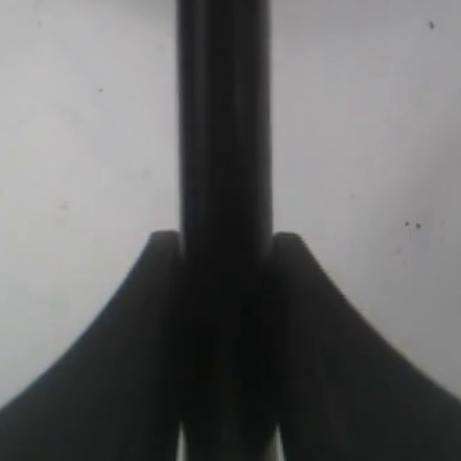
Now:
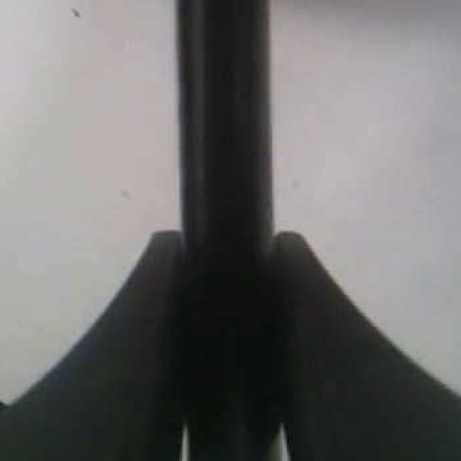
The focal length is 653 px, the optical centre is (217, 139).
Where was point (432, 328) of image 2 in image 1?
hidden
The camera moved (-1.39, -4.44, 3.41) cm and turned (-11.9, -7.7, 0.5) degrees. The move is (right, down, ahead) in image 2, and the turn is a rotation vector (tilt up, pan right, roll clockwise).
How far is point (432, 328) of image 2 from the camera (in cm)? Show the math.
Same point in image 1: hidden, so can't triangulate
Estimated depth ≈ 18.5 cm
